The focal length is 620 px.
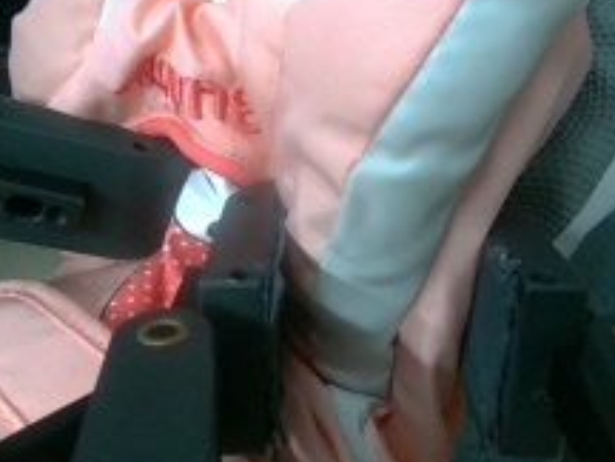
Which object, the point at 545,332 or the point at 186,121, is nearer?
the point at 545,332

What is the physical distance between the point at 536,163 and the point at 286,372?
0.175 ft

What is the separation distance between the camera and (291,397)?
93mm

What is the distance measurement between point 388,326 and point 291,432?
2.1 centimetres

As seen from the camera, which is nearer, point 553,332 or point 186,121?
point 553,332

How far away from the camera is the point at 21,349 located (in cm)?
10.4

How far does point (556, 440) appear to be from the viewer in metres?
0.08

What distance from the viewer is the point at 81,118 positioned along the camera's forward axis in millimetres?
99

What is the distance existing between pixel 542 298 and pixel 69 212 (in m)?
0.06

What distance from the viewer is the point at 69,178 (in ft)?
0.29

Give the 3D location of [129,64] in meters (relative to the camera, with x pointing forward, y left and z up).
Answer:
(0.098, 0.029, 0.027)

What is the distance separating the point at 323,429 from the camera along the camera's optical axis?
3.63 inches

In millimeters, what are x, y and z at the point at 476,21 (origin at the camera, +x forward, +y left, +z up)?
(69, -19, 24)

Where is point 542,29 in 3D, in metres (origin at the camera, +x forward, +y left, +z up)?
(0.071, -0.027, 0.023)

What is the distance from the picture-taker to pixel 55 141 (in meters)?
0.09

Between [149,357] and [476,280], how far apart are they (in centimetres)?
4.8

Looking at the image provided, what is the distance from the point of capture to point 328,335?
90 mm

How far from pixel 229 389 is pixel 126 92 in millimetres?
51

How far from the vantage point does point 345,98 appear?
7.8 centimetres

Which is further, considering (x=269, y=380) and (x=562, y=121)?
(x=562, y=121)

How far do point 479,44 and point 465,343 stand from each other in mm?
44
